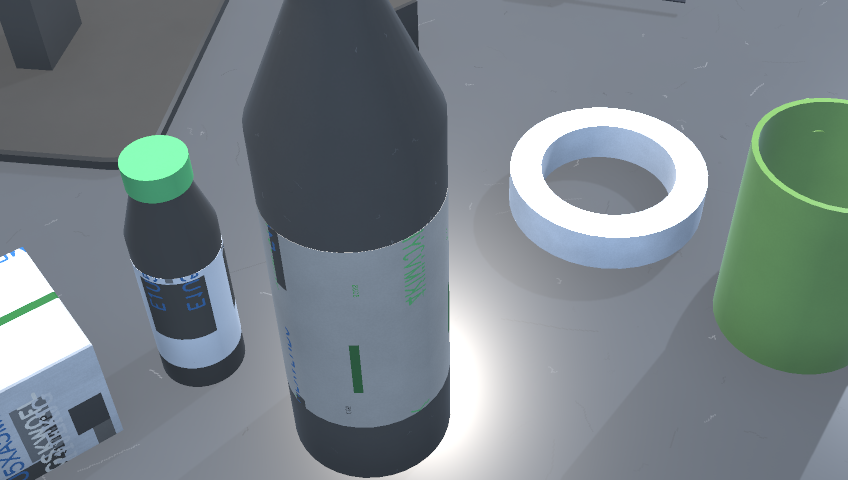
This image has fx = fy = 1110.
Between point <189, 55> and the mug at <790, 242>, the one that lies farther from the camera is point <189, 55>.
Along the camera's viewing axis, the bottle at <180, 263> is 493 millimeters out.
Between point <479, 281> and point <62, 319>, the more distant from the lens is point <479, 281>.
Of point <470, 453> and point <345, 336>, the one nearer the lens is point <345, 336>.
